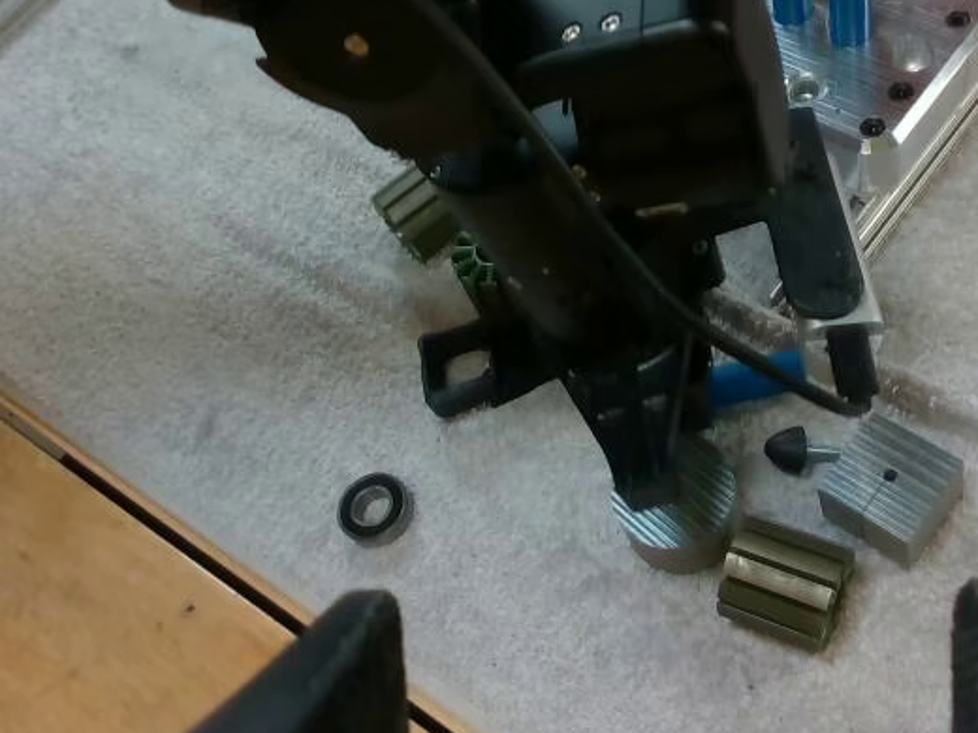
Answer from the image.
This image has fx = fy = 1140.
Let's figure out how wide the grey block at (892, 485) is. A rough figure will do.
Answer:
5cm
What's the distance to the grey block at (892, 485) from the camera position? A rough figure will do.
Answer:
43cm
